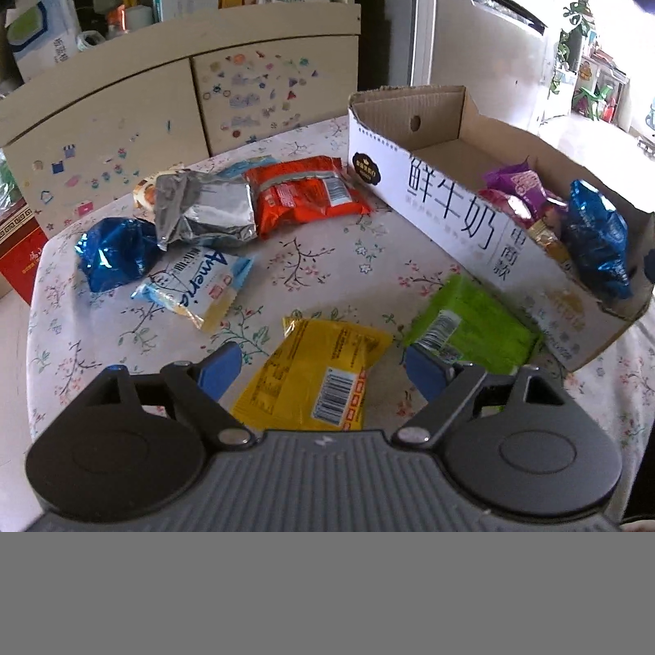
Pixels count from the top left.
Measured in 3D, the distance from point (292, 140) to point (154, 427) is 41.1 centimetres.
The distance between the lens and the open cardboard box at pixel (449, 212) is 20.7 centimetres.
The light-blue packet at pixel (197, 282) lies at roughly 20.1 centimetres from the camera.
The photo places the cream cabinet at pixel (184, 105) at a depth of 31.2 centimetres.
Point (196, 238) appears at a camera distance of 21.5 centimetres.
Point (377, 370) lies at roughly 17.1 centimetres from the camera.
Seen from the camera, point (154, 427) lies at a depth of 5.7 centimetres.
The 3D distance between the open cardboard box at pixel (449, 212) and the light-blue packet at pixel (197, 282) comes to 18.8 centimetres.
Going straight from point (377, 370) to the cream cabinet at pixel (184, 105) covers 36.7 centimetres.
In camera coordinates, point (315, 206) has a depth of 24.7 centimetres.
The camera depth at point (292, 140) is 40.0 centimetres.
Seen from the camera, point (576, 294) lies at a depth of 13.6 centimetres.
